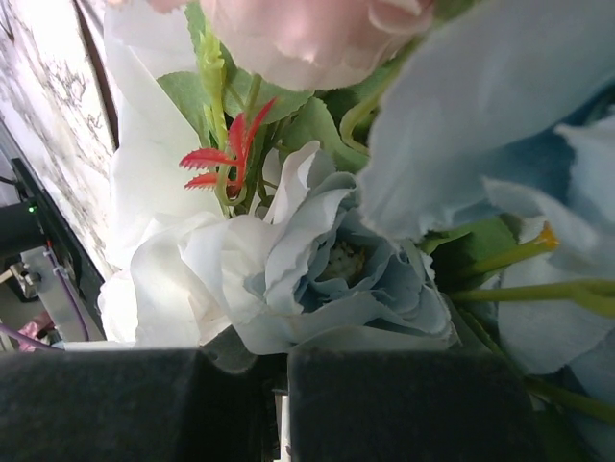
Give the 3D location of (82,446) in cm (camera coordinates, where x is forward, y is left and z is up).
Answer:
(2.9, 1.8, -1.7)

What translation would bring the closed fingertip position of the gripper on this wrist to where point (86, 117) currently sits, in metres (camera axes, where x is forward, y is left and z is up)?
(0.120, 0.156, 0.103)

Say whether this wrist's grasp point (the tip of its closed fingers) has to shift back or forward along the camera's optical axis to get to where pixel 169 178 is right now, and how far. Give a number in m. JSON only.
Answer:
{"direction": "back", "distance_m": 0.036}

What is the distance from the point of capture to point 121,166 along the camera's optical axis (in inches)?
4.42

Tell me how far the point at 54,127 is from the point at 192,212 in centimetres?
31.3

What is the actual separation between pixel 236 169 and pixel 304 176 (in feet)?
0.071

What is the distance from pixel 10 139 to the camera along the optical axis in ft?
1.678

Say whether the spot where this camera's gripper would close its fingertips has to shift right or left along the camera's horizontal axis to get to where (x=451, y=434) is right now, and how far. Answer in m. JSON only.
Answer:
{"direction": "right", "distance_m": 0.017}

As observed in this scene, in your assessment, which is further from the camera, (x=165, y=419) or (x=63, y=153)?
(x=63, y=153)

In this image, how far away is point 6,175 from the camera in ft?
1.797

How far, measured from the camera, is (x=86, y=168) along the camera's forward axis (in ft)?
1.028

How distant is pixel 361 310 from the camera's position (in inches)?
3.15

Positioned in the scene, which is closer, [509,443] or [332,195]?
[509,443]

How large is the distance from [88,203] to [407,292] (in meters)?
0.346

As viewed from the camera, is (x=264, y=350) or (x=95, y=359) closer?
(x=95, y=359)

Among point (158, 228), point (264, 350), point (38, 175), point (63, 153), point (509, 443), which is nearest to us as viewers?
point (509, 443)

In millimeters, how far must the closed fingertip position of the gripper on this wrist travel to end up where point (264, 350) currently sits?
74

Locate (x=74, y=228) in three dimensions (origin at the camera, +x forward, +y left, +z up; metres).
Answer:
(0.419, 0.266, 0.006)

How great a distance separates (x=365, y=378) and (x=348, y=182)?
56mm

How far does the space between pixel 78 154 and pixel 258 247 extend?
0.991 feet

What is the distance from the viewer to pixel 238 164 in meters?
0.091

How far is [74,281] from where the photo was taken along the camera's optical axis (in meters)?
0.494

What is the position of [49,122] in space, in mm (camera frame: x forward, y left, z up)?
(342, 240, 102)

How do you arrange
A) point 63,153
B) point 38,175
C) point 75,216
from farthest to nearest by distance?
point 38,175 > point 75,216 > point 63,153

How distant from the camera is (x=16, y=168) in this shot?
51.0 cm

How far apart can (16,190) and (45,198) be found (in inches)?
3.59

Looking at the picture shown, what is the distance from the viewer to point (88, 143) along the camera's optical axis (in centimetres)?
28.6
